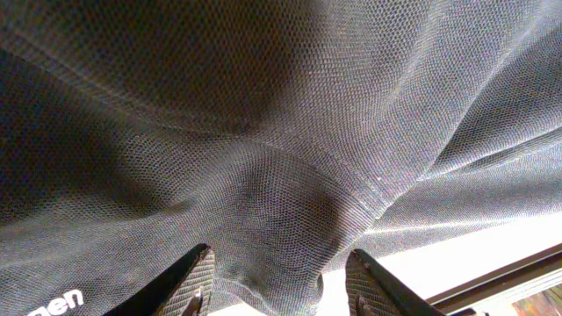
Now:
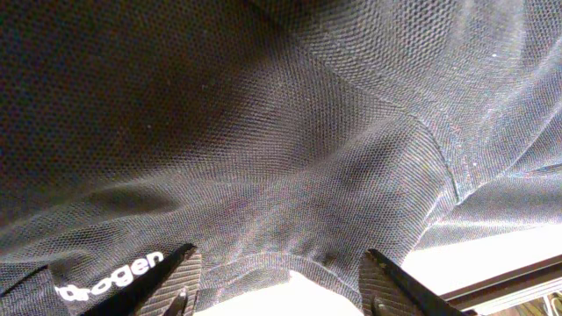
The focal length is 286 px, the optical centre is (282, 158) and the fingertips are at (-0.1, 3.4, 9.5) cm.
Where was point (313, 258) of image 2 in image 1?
[241, 282]
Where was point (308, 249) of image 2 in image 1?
[235, 273]
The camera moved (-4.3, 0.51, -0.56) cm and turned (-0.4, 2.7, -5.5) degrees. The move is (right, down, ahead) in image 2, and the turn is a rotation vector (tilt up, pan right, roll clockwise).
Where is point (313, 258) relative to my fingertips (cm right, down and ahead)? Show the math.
In image 1: (241, 282)
Lens distortion: small
Corrected for the turn = (241, 282) rotated by (0.4, -2.7, 5.5) degrees = (216, 276)
Disparity in x = 216 − 313 = -97 px
Pixels from centre = 216 − 282 = -66 px
Depth = (focal length × move right − pixels from centre × move ahead) ÷ disparity = (286 × (-4.3) − (-66) × (-0.56)) ÷ (-97) = (-1229.8 − 36.96) ÷ (-97) = -1266.76 ÷ (-97) = 13.1 cm
Right of the camera = (x − centre x) × depth ÷ focal length = (313 − 282) × 13.1 ÷ 286 = 1.4 cm
Down from the camera = (y − centre y) × depth ÷ focal length = (258 − 158) × 13.1 ÷ 286 = 4.6 cm
Offset = (right, down, depth) − fingertips = (1.4, 4.6, 13.1) − (-0.1, 3.4, 9.5) = (1.5, 1.2, 3.6) cm
Is that point where the fingertips would close? no
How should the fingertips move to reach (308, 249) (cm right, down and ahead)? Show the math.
In image 1: (235, 273)
Lens distortion: small
Corrected for the turn = (235, 273) rotated by (0.4, -2.7, 5.5) degrees = (210, 266)
Disparity in x = 210 − 308 = -98 px
Pixels from centre = 210 − 282 = -72 px
Depth = (focal length × move right − pixels from centre × move ahead) ÷ disparity = (286 × (-4.3) − (-72) × (-0.56)) ÷ (-98) = (-1229.8 − 40.32) ÷ (-98) = -1270.12 ÷ (-98) = 13.0 cm
Right of the camera = (x − centre x) × depth ÷ focal length = (308 − 282) × 13.0 ÷ 286 = 1.2 cm
Down from the camera = (y − centre y) × depth ÷ focal length = (249 − 158) × 13.0 ÷ 286 = 4.1 cm
Offset = (right, down, depth) − fingertips = (1.2, 4.1, 13.0) − (-0.1, 3.4, 9.5) = (1.3, 0.7, 3.5) cm
Is that point where the fingertips would close? no
